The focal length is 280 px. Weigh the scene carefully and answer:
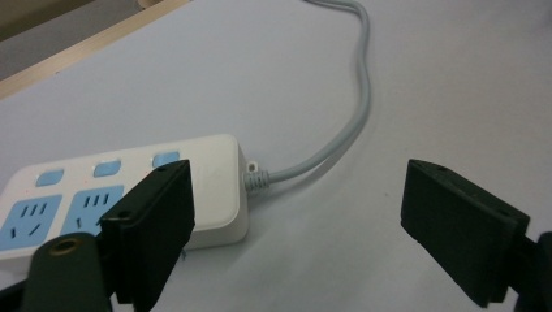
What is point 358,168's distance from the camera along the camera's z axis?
20.4 cm

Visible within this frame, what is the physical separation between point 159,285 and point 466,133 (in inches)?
8.99

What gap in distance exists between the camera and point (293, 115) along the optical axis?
24.5cm

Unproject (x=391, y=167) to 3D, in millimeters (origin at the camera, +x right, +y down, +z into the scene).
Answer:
(82, 8, 202)

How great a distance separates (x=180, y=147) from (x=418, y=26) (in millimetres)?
281

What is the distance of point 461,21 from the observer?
30.2 centimetres

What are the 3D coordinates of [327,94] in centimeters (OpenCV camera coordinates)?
(4.6, -5.6, 25.5)

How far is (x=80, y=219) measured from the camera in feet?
0.57

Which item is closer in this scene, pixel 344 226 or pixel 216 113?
pixel 344 226

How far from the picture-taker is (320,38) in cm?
31.0

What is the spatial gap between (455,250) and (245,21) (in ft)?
1.15

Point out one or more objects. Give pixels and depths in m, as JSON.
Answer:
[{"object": "strip", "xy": [215, 187], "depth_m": 0.174}]

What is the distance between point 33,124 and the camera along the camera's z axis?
28.1 centimetres

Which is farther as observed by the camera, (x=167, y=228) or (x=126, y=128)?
(x=126, y=128)

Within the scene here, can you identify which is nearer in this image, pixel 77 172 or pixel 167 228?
pixel 167 228

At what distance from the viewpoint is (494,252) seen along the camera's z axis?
0.217 feet

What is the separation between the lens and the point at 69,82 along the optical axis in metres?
0.32

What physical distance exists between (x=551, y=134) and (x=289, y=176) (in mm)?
192
